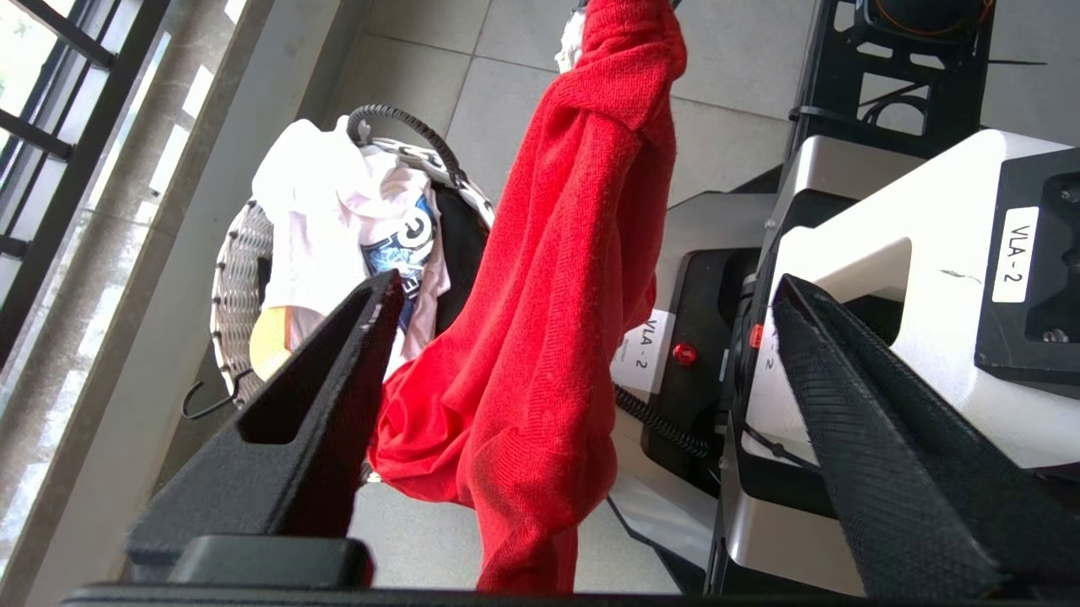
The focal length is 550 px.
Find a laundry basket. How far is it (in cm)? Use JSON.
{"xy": [241, 272], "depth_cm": 65.1}
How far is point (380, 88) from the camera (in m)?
1.041
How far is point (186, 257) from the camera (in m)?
0.775
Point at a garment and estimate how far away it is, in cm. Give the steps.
Pixel: (350, 205)
Opposite edges: (273, 253), (441, 238)
Span in the image = √((441 - 273)² + (253 - 238)²) = 169 px
Real span ≈ 19.0 cm
Distance from the camera = focal length × real span / span in the image = 550 × 19.0 / 169 = 61.8 cm
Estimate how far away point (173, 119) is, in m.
0.740
